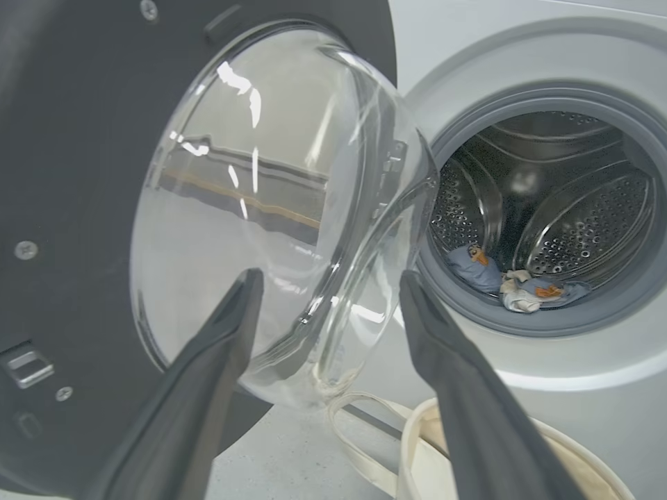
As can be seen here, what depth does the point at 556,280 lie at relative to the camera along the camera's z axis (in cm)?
51.2

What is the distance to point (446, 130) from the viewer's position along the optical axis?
43.5 centimetres

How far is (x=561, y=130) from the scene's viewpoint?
628 millimetres

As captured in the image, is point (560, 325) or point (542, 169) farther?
point (542, 169)

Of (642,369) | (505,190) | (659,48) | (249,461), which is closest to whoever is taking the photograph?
(659,48)

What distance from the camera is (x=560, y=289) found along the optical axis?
50.7 cm

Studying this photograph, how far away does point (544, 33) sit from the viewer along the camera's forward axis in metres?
0.350

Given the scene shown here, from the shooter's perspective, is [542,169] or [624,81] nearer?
[624,81]

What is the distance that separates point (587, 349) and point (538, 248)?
31.5 cm

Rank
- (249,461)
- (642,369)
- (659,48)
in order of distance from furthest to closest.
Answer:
(249,461) → (642,369) → (659,48)

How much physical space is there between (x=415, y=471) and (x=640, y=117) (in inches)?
20.80

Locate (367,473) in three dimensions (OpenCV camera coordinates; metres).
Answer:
(0.041, 0.271, 0.410)

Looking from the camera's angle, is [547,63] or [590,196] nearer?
[547,63]

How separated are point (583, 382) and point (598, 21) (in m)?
0.449

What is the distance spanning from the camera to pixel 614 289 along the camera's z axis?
0.429 meters

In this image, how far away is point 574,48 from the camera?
0.344 metres

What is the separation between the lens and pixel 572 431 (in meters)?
0.480

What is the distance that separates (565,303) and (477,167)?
36.1 centimetres

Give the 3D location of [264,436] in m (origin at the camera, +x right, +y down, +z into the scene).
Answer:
(-0.127, 0.343, 0.627)

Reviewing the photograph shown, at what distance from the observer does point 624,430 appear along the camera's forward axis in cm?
44.5

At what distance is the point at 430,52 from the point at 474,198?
42.9 centimetres

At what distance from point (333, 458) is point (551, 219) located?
25.28 inches

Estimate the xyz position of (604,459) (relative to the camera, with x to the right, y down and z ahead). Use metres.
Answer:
(0.395, 0.308, 0.473)
